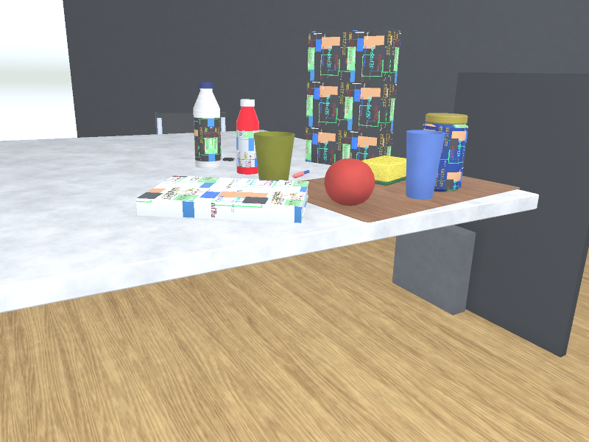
### The bottle at (247, 138) is how far from the camera (cm)? Format: JSON
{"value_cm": 99.4}

### The point at (218, 178) — depth (cm)? Format: JSON
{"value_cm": 84.4}

### How far into the scene is the point at (541, 99), counting from the camera (cm)? Format: JSON
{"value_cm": 189.9}

### From this vantage point, how far off is the cup at (422, 162) (cm)? Format: JSON
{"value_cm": 81.7}

### From where the camera stands, is the book at (226, 199) or the point at (365, 278) closer? Format: JSON
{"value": "book at (226, 199)"}

### What's the depth of the point at (345, 117) in this frame (cm)? Format: JSON
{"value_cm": 109.0}

### The point at (310, 109) and the point at (429, 411): which one is nearer to the camera? Format: JSON
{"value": "point at (310, 109)"}

### Distance of the point at (210, 125) from the lens (cm)? Format: JSON
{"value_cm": 104.6}

